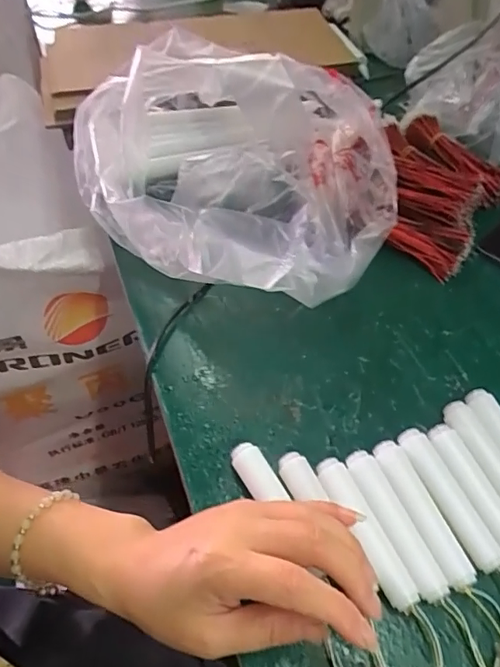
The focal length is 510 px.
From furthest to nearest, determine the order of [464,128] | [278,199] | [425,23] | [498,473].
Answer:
[425,23] > [464,128] > [278,199] > [498,473]

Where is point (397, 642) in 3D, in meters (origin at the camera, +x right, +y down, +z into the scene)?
(0.079, 0.166, 0.274)

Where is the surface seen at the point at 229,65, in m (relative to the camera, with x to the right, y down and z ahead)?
(-0.019, -0.248, 0.470)

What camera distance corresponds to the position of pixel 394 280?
453 mm

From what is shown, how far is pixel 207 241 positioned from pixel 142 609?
257mm

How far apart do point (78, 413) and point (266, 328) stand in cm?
52.9

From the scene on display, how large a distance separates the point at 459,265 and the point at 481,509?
0.705 feet

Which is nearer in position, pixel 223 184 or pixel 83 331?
pixel 223 184

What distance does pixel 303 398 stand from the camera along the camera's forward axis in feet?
1.222

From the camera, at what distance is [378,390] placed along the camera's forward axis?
1.227 feet

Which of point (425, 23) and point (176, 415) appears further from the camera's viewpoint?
point (425, 23)

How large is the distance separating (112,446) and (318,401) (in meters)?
0.697

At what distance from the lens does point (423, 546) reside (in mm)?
295

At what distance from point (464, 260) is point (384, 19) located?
1.357ft

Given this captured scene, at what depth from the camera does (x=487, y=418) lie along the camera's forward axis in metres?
0.337

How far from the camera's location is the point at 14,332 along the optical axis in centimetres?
60.9

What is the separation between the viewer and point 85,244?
55.3cm

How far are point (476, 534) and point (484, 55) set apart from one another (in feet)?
1.478

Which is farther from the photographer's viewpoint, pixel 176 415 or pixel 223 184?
pixel 223 184

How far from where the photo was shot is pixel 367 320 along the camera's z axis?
0.416 meters

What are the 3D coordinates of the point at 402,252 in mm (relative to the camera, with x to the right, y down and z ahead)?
(138, -73, 460)

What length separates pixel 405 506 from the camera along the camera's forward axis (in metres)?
0.310

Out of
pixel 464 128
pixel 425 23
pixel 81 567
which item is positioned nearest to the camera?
pixel 81 567
